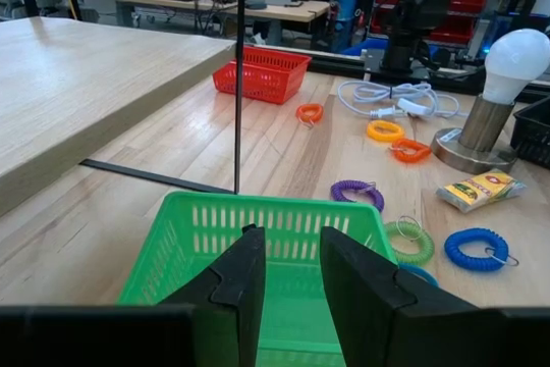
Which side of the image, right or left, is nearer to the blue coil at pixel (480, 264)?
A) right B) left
A
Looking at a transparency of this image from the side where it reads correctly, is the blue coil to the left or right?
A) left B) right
B
